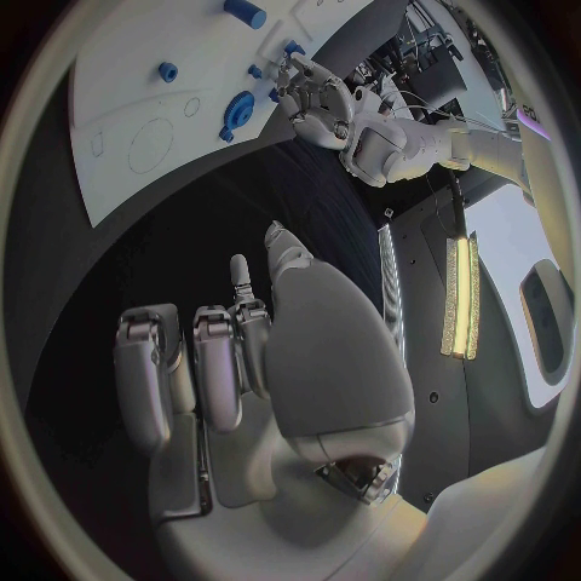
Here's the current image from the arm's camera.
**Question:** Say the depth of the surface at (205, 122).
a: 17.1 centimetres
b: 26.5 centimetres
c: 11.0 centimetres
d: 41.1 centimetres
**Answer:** a: 17.1 centimetres

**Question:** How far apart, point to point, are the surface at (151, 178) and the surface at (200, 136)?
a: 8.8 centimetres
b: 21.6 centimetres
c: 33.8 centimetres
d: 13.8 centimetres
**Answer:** a: 8.8 centimetres

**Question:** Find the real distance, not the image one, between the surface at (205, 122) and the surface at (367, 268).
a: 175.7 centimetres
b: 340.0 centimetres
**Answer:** a: 175.7 centimetres

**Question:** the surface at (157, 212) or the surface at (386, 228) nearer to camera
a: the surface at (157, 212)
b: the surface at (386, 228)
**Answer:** a: the surface at (157, 212)

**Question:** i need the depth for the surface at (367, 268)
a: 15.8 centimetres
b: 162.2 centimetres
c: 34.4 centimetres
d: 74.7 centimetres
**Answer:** b: 162.2 centimetres

